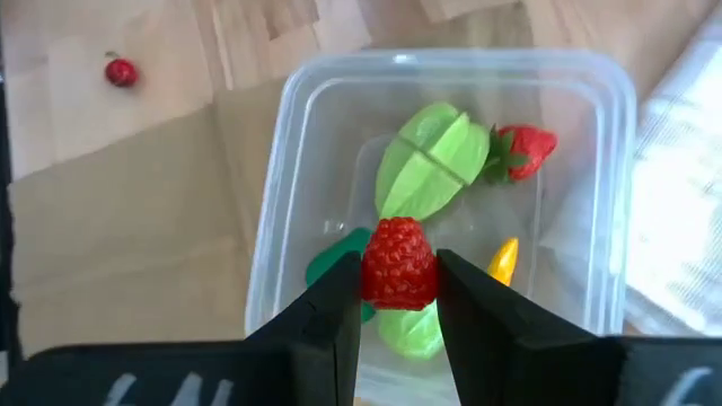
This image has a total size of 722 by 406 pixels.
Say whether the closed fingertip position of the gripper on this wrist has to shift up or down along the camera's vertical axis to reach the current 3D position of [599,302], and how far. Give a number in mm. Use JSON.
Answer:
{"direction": "down", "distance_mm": 23}

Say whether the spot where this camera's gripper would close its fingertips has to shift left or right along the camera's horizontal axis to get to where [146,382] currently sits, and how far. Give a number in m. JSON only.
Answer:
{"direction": "left", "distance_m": 0.033}

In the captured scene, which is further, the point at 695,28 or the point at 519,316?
the point at 695,28

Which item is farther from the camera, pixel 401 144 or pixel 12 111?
pixel 12 111

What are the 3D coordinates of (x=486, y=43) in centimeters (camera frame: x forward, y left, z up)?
(24.8, -8.1, 11.0)

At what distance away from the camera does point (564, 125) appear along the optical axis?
19.9cm

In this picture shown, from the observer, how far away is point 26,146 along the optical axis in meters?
0.333

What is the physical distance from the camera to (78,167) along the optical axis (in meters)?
0.315

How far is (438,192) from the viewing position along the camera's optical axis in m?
0.203

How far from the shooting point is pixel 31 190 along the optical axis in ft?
1.063

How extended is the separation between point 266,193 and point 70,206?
233mm

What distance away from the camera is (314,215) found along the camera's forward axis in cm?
22.9

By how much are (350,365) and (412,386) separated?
17.2cm

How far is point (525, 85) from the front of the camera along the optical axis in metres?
0.184

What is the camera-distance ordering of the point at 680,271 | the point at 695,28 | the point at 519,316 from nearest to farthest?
the point at 519,316
the point at 680,271
the point at 695,28

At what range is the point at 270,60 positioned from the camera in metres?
0.285

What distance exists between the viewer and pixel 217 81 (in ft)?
0.964

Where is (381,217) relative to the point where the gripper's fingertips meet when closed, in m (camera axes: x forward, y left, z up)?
(0.102, 0.003, 0.011)

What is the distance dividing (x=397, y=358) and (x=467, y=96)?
0.540ft

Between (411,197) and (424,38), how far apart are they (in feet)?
0.417

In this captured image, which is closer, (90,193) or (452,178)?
(452,178)

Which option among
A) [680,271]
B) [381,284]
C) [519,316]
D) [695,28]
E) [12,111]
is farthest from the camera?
[12,111]

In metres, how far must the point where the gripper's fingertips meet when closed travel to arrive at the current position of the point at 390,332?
0.089

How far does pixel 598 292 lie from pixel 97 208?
1.180 feet

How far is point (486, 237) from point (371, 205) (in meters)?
0.077

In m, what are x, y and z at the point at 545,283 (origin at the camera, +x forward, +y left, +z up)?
(0.216, -0.105, -0.047)

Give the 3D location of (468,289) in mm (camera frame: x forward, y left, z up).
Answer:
(78, -21, -18)
